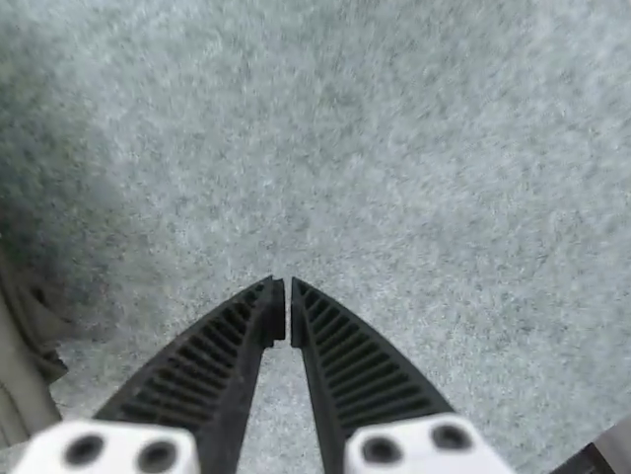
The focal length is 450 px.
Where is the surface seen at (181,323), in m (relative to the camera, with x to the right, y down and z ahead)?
(-0.056, 0.039, 0.193)

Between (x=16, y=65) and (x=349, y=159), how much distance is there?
0.438ft

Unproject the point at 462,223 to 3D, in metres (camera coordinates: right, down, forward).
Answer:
(0.068, -0.004, 0.200)

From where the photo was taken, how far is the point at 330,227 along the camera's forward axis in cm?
19.3

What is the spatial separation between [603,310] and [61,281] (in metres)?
0.245

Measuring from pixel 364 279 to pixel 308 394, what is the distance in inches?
2.32

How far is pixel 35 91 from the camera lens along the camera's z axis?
17.2cm

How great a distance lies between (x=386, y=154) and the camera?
0.625 ft

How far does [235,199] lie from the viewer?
18.7 cm

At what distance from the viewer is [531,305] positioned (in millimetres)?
210

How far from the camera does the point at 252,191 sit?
187 millimetres

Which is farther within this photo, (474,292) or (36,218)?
(474,292)

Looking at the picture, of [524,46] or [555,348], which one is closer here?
[524,46]

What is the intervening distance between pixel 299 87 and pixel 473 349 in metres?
0.143

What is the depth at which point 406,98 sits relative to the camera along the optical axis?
0.187 metres

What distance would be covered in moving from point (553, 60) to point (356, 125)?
0.293 feet

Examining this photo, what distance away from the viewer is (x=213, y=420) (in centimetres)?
8.2

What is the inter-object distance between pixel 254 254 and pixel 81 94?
9.2 cm

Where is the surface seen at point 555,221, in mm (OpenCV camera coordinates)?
(111, -5, 204)

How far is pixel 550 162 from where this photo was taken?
0.199m
